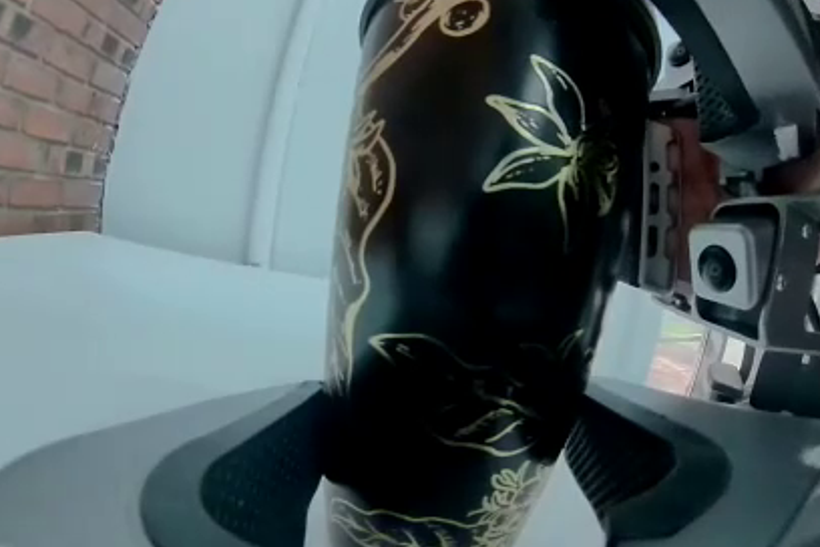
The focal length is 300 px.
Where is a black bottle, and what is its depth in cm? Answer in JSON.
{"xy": [477, 292], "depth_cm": 6.9}
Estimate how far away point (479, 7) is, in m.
0.063
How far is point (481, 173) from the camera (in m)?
0.067
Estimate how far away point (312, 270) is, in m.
0.550
